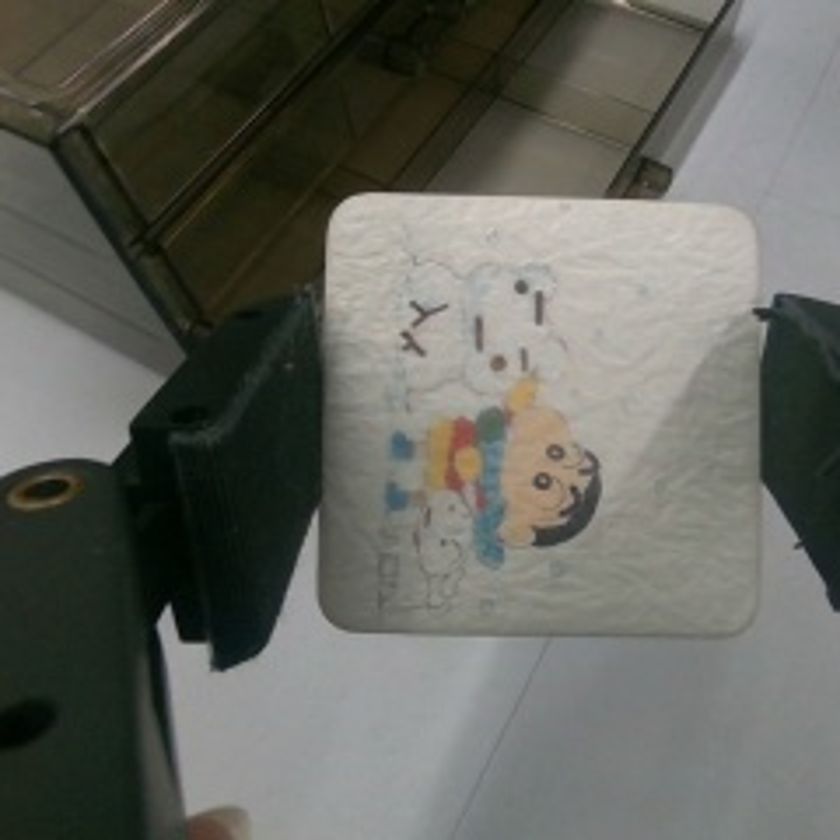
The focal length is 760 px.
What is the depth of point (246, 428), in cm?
7.9
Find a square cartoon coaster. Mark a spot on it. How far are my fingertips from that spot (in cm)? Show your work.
Where the fingertips would meet: at (523, 387), depth ≈ 10.8 cm
Square cartoon coaster: at (537, 509), depth ≈ 10.4 cm
Forward = object depth - fingertip depth = 10.4 - 10.8 = -0.4 cm
Right of the fingertips ≈ 0.2 cm
Down from the fingertips ≈ 1.7 cm
Distance = sqrt(forward^2 + right^2 + down^2) = sqrt((-0.4)^2 + 0.2^2 + 1.7^2) = 1.8 cm
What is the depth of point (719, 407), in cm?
10.6
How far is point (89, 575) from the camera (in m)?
0.064
